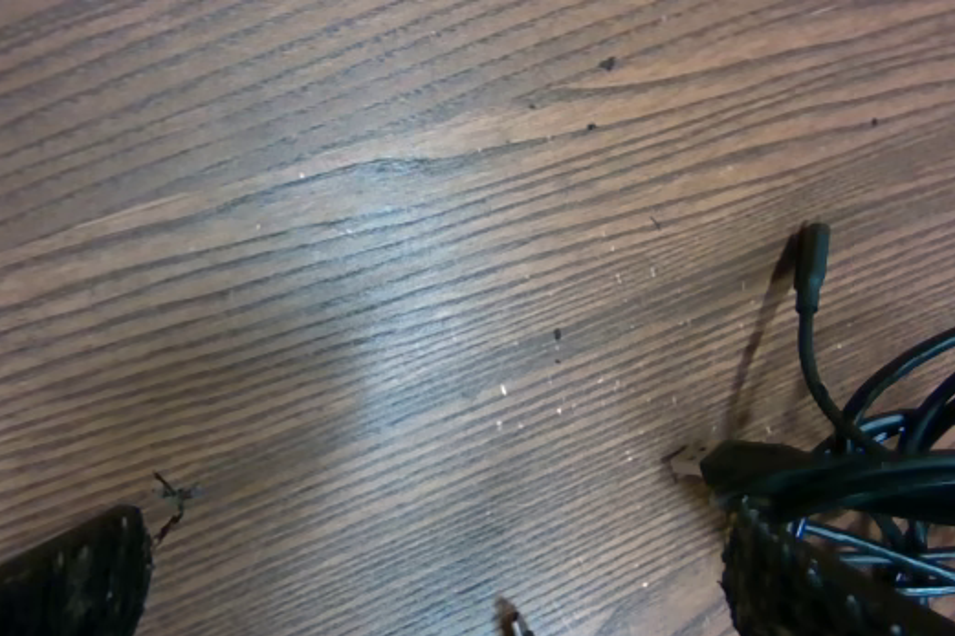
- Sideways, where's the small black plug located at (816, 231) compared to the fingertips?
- Relative to the jaws, the side-to-side position of the small black plug located at (816, 231) is 130 mm to the right.
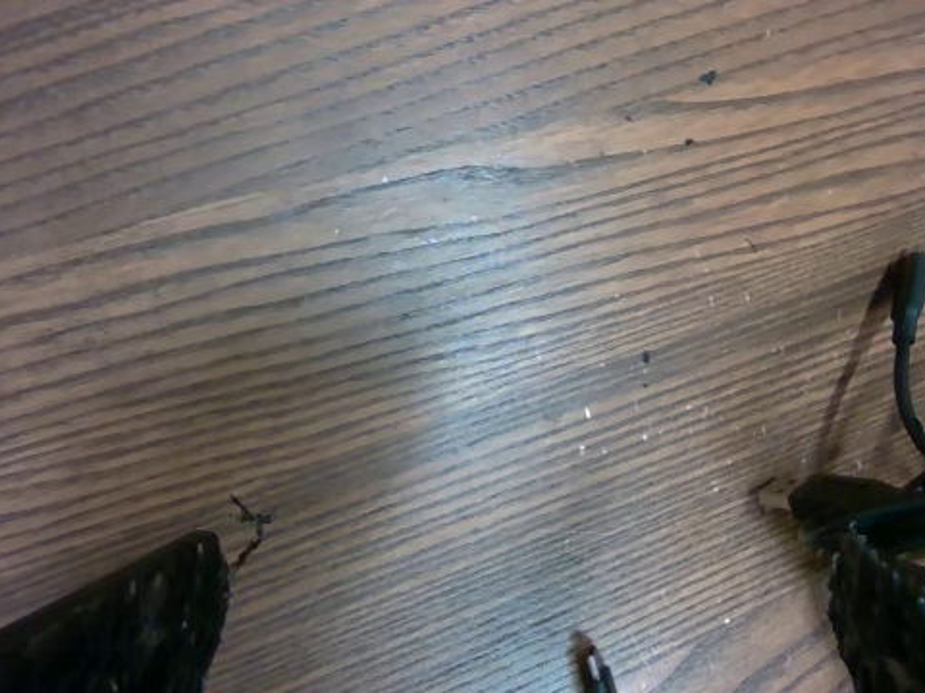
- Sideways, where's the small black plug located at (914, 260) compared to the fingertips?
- Relative to the jaws, the side-to-side position of the small black plug located at (914, 260) is 128 mm to the right.
